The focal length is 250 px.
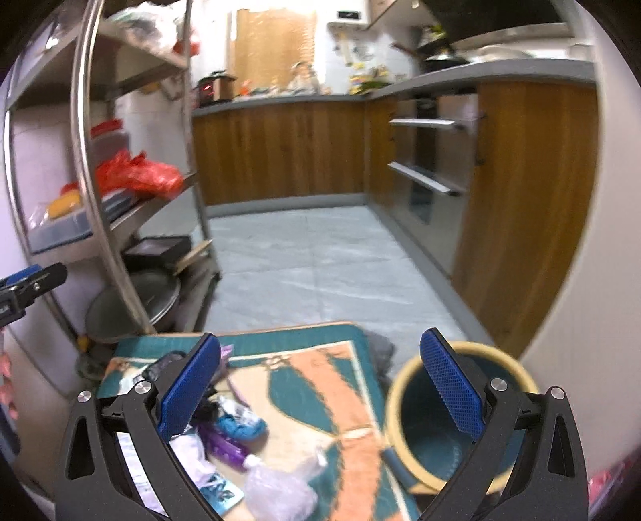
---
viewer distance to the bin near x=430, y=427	0.39 m.
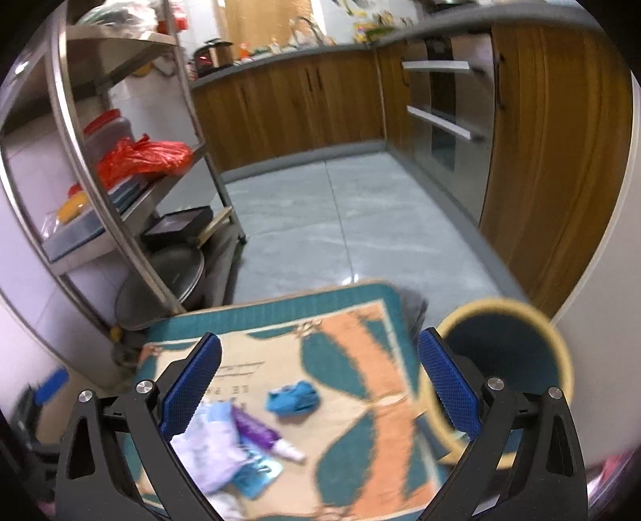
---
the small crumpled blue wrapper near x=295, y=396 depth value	0.28 m.
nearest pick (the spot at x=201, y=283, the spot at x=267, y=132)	The spot at x=201, y=283.
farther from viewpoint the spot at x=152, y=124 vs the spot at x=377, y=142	The spot at x=377, y=142.
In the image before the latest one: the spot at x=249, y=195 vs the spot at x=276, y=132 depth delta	0.21 m.
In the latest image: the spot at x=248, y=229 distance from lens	1.10 m.
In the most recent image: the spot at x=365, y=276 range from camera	0.78 m.
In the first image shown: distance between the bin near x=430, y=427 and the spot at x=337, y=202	1.52 m.
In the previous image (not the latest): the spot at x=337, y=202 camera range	1.69 m.
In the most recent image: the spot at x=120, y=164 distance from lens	0.36 m.
